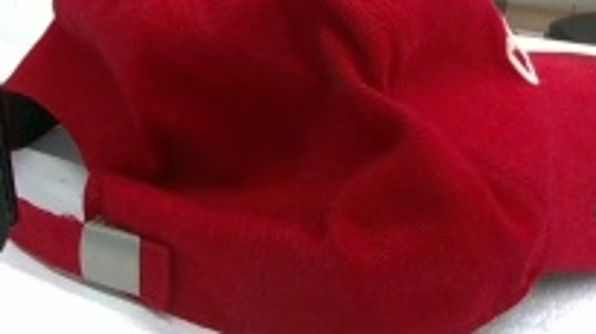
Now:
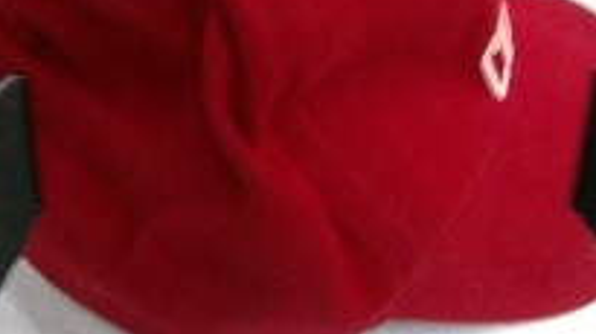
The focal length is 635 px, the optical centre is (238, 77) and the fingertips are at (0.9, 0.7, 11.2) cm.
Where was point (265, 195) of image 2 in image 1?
[418, 129]
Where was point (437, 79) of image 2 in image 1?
[484, 73]
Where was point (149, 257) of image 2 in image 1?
[344, 229]
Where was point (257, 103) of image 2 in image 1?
[379, 67]
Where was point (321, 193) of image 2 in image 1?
[448, 144]
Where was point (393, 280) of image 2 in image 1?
[536, 211]
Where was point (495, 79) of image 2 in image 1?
[524, 70]
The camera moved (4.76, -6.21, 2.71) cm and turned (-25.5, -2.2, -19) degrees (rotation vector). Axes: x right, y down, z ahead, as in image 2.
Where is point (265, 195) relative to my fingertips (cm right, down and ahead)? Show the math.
Match in image 1: (418, 129)
Lens distortion: small
Without the rotation = (418, 129) rotated by (25.5, 2.2, 19) degrees = (473, -94)
Shift in y = -94 - 195 = -289 px
Pixels from centre = -94 - 77 = -171 px
Depth = (focal length × move down - pixels from centre × move ahead) / shift = (635 × (-6.21) - (-171) × 2.71) / (-289) = (-3943.35 - (-463.41)) / (-289) = -3479.94 / (-289) = 12.0 cm
Right of the camera = (x - centre x) × depth / focal length = (265 - 238) × 12.0 / 635 = 0.5 cm
Down from the camera = (y - centre y) × depth / focal length = (195 - 77) × 12.0 / 635 = 2.2 cm
Offset = (right, down, depth) - fingertips = (0.5, 2.2, 12.0) - (0.9, 0.7, 11.2) = (-0.4, 1.5, 0.8) cm
Would closing now pinch that exact spot? maybe
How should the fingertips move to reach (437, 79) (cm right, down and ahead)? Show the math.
Match in image 1: (484, 73)
Lens distortion: small
Without the rotation = (484, 73) rotated by (25.5, 2.2, 19) degrees = (569, -129)
Shift in y = -129 - 79 = -208 px
Pixels from centre = -129 - 77 = -206 px
Depth = (focal length × move down - pixels from centre × move ahead) / shift = (635 × (-6.21) - (-206) × 2.71) / (-208) = (-3943.35 - (-558.26)) / (-208) = -3385.09 / (-208) = 16.3 cm
Right of the camera = (x - centre x) × depth / focal length = (437 - 238) × 16.3 / 635 = 5.1 cm
Down from the camera = (y - centre y) × depth / focal length = (79 - 77) × 16.3 / 635 = 0.1 cm
Offset = (right, down, depth) - fingertips = (5.1, 0.1, 16.3) - (0.9, 0.7, 11.2) = (4.2, -0.6, 5.1) cm
Would closing now pinch that exact spot? no
